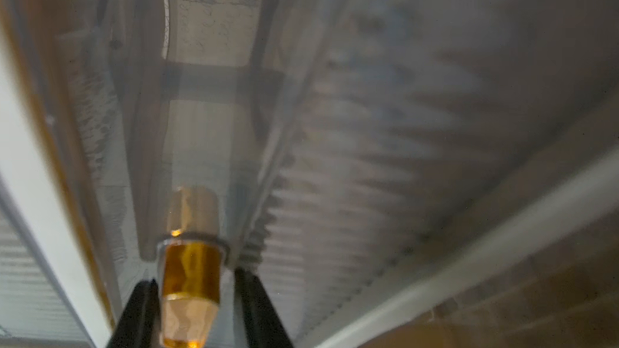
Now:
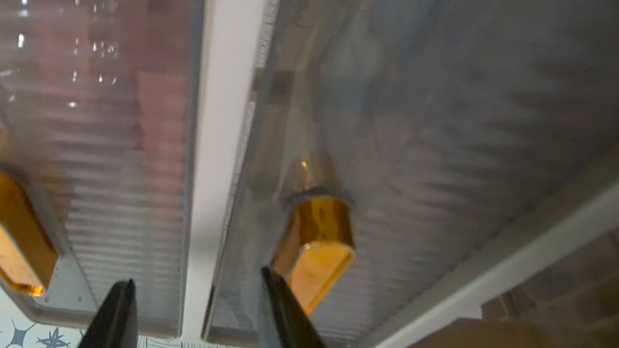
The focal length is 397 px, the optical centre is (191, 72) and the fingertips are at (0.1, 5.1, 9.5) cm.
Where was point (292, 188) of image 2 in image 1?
[165, 229]
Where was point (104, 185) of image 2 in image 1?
out of view
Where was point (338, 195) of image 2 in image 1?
[210, 239]
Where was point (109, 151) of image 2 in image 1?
out of view
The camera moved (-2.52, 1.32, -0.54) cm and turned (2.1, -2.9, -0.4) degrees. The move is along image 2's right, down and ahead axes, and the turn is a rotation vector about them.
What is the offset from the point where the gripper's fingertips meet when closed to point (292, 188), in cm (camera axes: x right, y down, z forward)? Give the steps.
In image 1: (165, 229)
Lens distortion: small
With the camera's turn undone = (165, 229) rotated by (-2.1, 2.9, 0.4) degrees = (184, 246)
Disparity in x = 184 - 292 = -108 px
Pixels from centre = 184 - 191 = -7 px
Depth = (focal length · move right - pixels from centre · move ahead) / disparity = (397 · (-2.52) - (-7) · (-0.54)) / (-108) = (-1000.44 - 3.78) / (-108) = -1004.22 / (-108) = 9.3 cm
Right of the camera ≈ 2.3 cm
Down from the camera ≈ 2.5 cm
Offset = (right, down, depth) - fingertips = (2.3, 2.5, 9.3) - (0.1, 5.1, 9.5) = (2.2, -2.6, -0.2) cm
If I closed now, would that point be between the fingertips? no
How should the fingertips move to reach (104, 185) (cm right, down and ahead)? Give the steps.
In image 1: out of view, so can't triangulate
Estimated depth ≈ 8.9 cm
Right of the camera ≈ -2.0 cm
Down from the camera ≈ 2.3 cm
Offset = (right, down, depth) - fingertips = (-2.0, 2.3, 8.9) - (0.1, 5.1, 9.5) = (-2.1, -2.8, -0.6) cm
If I closed now, would that point be between the fingertips? no
